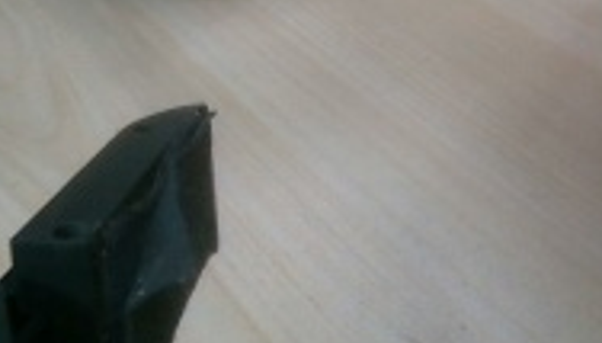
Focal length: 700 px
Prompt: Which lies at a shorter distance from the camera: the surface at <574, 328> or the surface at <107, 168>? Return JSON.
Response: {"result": "surface at <107, 168>"}

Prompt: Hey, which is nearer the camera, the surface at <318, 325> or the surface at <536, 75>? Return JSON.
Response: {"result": "surface at <318, 325>"}

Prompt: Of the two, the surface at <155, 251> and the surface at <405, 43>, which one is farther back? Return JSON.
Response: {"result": "surface at <405, 43>"}

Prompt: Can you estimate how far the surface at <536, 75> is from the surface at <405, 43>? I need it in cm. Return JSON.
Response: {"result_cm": 4.1}

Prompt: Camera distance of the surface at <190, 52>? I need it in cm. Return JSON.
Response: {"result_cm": 22.4}

